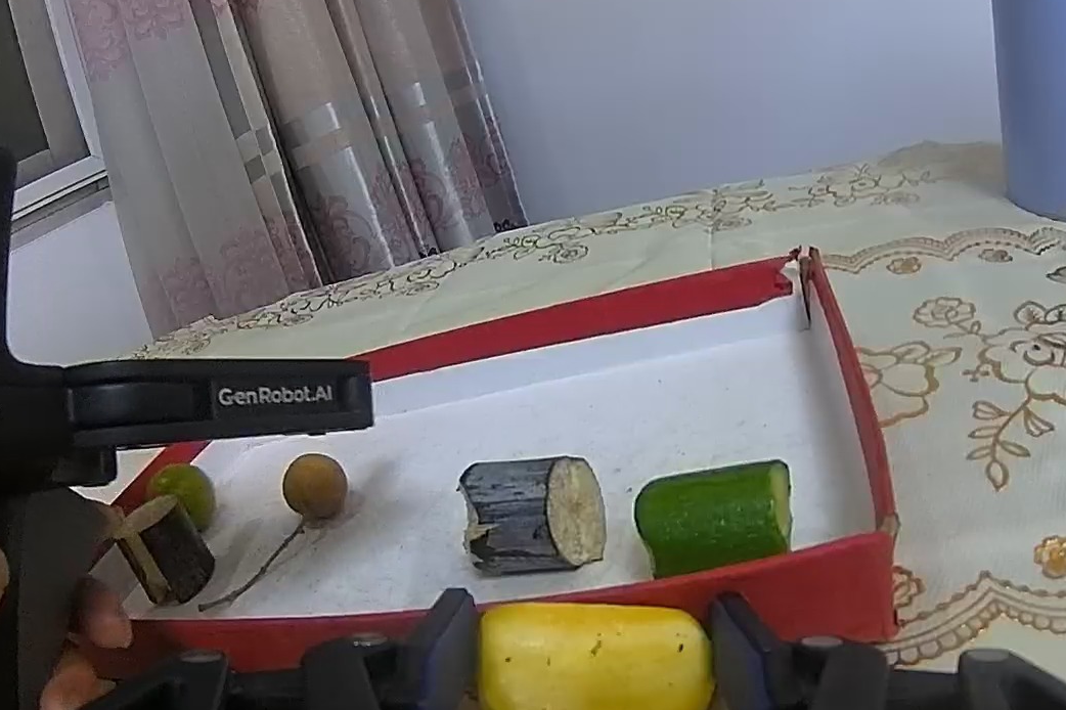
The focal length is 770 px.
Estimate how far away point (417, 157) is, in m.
1.101
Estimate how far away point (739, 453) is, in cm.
26.1
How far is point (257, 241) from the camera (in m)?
0.901
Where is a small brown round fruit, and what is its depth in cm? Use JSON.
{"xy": [313, 486], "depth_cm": 29.3}
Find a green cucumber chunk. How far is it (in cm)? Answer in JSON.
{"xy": [712, 517], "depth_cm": 18.6}
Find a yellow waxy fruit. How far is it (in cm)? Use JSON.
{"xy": [593, 685], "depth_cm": 11.9}
